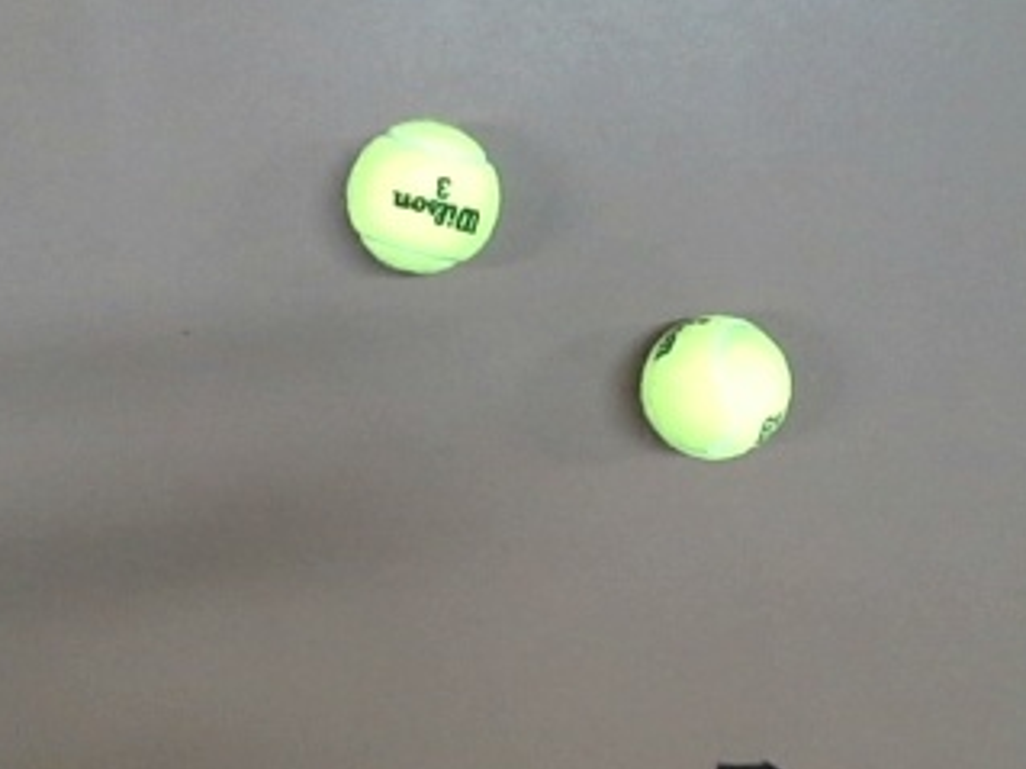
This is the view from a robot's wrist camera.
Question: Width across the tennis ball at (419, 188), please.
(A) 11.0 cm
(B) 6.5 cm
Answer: (B)

